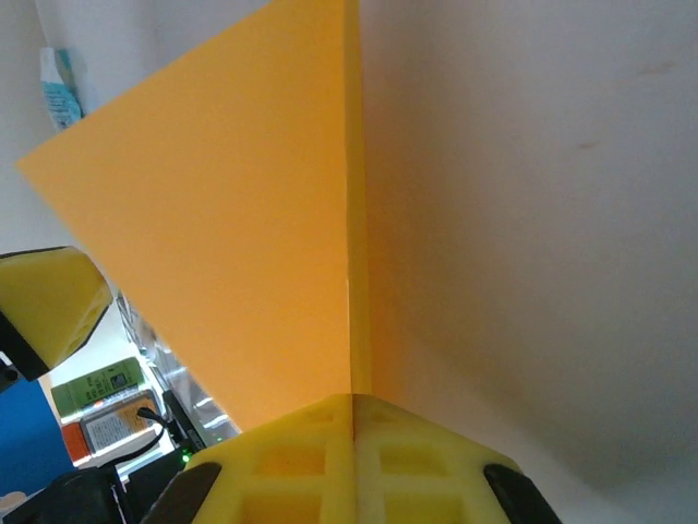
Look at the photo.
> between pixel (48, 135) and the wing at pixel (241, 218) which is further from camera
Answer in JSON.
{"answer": "pixel (48, 135)"}
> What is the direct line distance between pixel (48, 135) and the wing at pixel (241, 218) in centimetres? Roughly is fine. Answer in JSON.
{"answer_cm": 50}
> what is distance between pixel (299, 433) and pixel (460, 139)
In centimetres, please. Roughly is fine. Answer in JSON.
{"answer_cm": 6}
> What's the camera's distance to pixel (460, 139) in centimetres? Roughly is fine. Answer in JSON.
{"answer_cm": 8}
